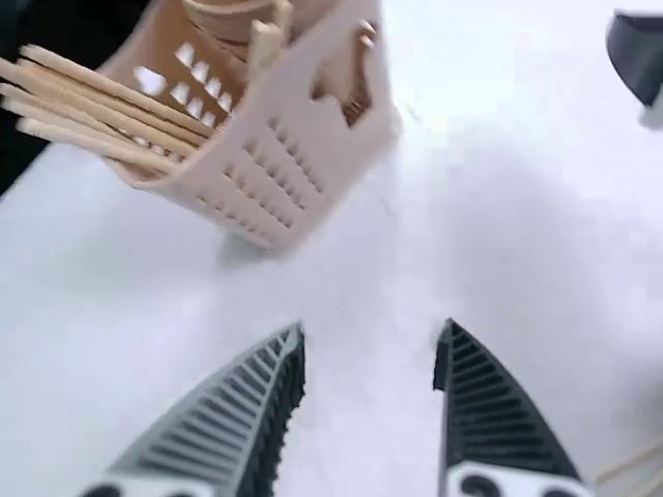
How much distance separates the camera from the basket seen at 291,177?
The camera is 25.9 centimeters from the basket seen at 291,177.
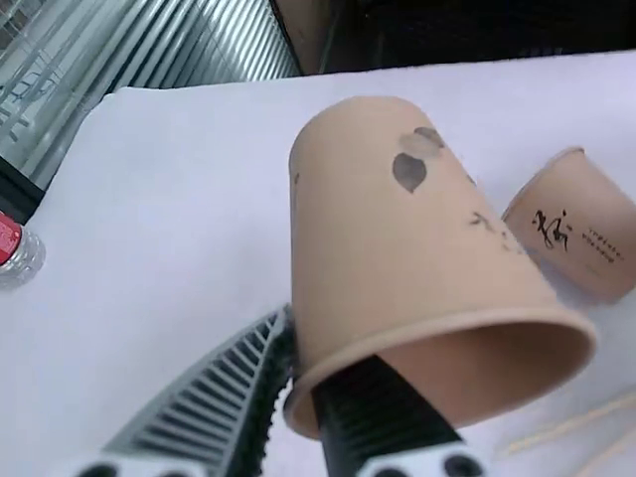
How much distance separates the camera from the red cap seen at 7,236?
The camera is 43.0 centimeters from the red cap seen at 7,236.
